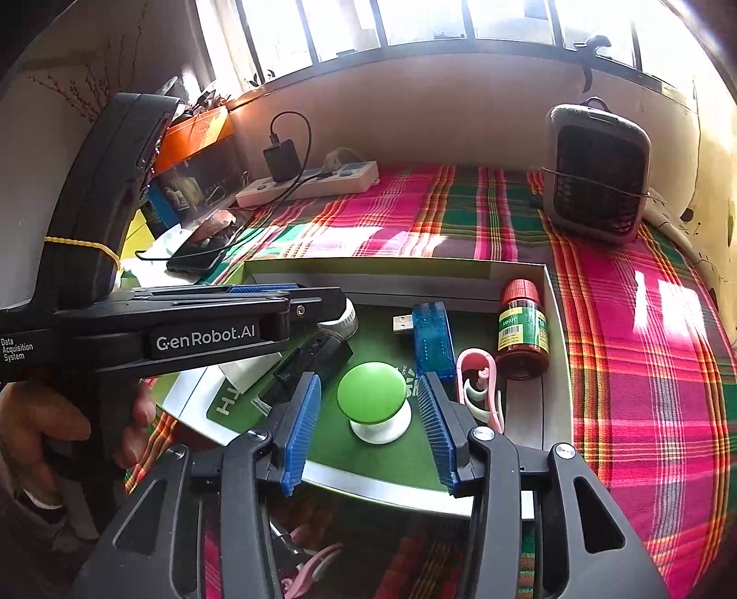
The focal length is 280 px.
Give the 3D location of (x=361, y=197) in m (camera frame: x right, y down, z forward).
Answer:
(-0.007, -0.155, 0.372)

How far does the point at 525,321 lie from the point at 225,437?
0.19 meters

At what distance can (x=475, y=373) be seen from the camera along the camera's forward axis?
0.15 meters

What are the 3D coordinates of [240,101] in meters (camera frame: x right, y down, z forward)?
(-0.288, -0.475, 0.472)

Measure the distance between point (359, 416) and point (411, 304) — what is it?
103 millimetres

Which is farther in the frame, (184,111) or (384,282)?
(184,111)

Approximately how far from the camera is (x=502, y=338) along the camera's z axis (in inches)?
5.50

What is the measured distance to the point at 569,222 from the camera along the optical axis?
226 millimetres

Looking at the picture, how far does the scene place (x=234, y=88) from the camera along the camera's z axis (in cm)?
44.5

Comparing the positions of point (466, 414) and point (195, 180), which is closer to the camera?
point (466, 414)

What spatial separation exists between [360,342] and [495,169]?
1.204 ft

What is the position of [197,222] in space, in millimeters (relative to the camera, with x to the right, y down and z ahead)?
(-357, -183, 503)

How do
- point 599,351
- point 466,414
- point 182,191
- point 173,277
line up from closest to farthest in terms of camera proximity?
point 466,414
point 599,351
point 173,277
point 182,191

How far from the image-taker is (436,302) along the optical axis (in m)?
0.20

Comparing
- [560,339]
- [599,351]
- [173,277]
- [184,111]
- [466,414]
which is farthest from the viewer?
[184,111]

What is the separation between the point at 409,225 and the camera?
293mm

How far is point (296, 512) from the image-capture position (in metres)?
0.12

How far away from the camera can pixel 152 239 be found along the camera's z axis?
1.547 feet

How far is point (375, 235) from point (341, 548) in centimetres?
26.8

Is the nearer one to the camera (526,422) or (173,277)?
(526,422)

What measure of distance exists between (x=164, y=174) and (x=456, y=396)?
2.202 feet

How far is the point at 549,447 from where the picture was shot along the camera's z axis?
0.352 ft

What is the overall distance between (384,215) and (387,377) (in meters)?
0.23
